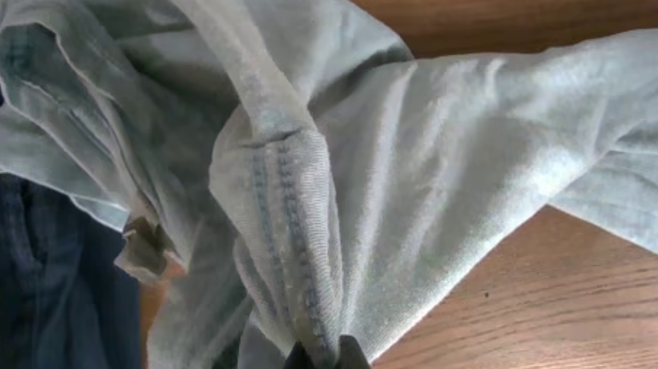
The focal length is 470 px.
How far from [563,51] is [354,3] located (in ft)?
0.366

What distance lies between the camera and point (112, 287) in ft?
0.768

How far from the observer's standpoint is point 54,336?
0.212 meters

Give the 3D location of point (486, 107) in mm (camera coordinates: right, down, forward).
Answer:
(80, -39, 240)

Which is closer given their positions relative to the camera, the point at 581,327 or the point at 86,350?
the point at 86,350

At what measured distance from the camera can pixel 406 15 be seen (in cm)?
25.3

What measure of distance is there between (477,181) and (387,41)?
8.5 cm

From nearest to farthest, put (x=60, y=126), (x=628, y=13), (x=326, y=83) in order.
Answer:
(x=60, y=126), (x=326, y=83), (x=628, y=13)

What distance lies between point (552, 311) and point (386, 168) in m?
0.136

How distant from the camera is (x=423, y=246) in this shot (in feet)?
0.784

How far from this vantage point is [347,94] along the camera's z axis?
0.237m

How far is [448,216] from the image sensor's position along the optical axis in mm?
241

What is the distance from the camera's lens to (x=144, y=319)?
0.251 metres

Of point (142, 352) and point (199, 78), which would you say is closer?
point (199, 78)

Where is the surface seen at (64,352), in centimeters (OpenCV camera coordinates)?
(-12.2, 7.7, 21.4)

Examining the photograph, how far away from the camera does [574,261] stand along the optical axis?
0.268m

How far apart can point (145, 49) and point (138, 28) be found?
0.53 inches

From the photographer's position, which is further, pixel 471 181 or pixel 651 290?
pixel 651 290

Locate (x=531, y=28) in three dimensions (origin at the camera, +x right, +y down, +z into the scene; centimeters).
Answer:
(11.1, -8.6, 25.8)

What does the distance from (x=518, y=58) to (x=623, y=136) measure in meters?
0.076

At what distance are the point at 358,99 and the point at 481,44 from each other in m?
0.080

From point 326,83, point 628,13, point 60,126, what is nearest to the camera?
point 60,126

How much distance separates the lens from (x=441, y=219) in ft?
0.790
